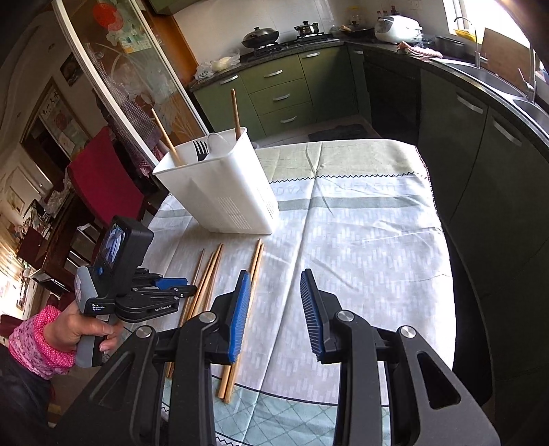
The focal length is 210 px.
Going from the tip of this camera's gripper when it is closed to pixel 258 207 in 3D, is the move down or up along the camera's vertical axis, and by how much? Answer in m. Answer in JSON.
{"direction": "up", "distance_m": 0.062}

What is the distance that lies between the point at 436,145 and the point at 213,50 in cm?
201.7

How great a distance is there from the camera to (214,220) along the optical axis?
0.331 metres

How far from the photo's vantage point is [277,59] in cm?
120.8

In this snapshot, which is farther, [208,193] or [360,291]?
[208,193]

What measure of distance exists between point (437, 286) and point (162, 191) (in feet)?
7.816

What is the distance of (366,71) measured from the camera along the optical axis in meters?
1.027

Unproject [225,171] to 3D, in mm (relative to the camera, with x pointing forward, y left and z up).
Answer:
(226, 52, 61)

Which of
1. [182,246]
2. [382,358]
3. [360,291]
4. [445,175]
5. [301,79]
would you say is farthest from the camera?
[301,79]

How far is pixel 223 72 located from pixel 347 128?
3.667ft

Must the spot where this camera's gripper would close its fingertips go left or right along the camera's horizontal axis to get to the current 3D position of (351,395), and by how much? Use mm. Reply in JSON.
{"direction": "right", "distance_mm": 21}

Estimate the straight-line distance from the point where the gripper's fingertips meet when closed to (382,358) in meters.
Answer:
0.079

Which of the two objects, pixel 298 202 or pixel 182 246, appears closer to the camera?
pixel 298 202

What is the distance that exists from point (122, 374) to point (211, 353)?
0.112ft

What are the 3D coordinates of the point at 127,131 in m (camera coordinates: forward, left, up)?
(0.704, 0.642, 0.422)

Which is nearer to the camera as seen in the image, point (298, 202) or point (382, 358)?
point (382, 358)

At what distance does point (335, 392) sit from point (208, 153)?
0.350 meters

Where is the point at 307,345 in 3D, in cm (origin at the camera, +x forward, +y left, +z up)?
(21.8, -4.1, -14.0)

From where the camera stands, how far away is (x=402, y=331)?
6.9 cm

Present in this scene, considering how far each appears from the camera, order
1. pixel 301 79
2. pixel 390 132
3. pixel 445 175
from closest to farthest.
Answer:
pixel 445 175 → pixel 390 132 → pixel 301 79

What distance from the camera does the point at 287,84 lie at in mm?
1393

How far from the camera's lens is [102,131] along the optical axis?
31.49 inches

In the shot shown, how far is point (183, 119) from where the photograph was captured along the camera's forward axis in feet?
4.111

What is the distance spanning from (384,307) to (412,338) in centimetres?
17.5

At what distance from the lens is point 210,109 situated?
1.504 metres

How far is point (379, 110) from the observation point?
1167mm

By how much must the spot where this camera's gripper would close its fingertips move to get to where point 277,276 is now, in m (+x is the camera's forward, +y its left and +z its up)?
(0.156, -0.005, -0.032)
